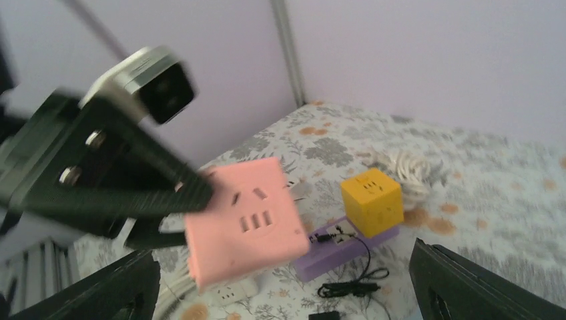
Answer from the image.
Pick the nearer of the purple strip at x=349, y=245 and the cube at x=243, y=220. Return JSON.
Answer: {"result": "cube"}
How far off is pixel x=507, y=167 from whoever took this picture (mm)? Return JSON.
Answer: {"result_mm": 464}
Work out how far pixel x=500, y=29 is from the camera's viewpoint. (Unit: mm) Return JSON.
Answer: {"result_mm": 443}
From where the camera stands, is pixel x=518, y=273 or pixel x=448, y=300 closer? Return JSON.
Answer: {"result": "pixel x=448, y=300"}
